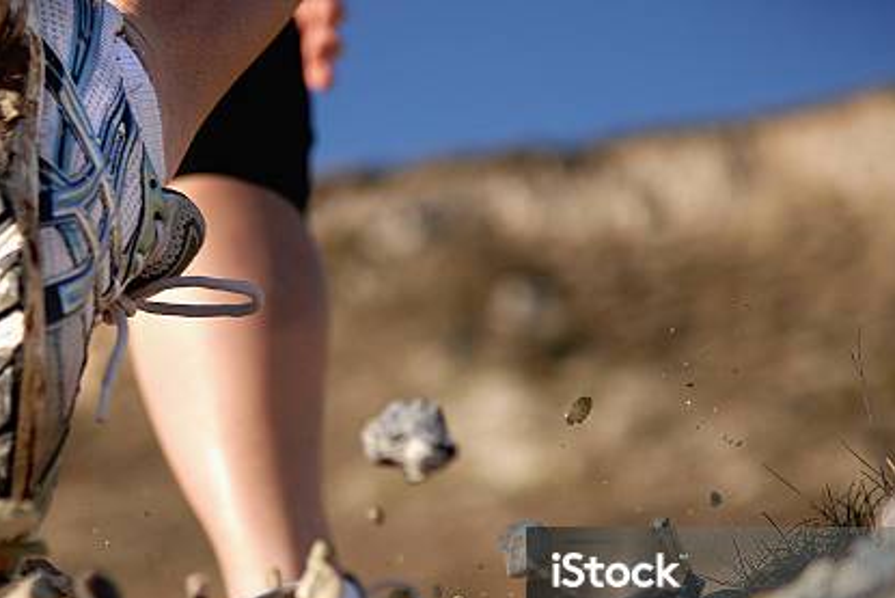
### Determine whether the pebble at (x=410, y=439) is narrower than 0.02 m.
no

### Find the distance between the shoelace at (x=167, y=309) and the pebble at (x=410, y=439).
0.17 m

